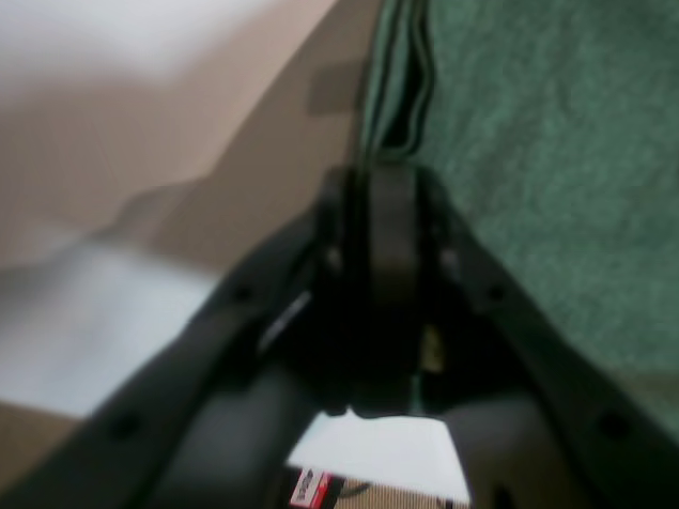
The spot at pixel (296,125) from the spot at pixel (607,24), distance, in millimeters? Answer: ~85 mm
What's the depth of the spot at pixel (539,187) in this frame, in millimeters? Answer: ~152 mm
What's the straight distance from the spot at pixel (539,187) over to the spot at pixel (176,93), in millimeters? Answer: ~97 mm
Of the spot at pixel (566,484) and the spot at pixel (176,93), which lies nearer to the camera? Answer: The spot at pixel (566,484)
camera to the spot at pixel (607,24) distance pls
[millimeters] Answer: ~144 mm
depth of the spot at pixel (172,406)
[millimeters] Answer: ~67 mm
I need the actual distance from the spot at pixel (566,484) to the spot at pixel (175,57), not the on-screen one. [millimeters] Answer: ~129 mm
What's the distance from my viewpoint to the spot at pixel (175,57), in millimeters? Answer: ~145 mm
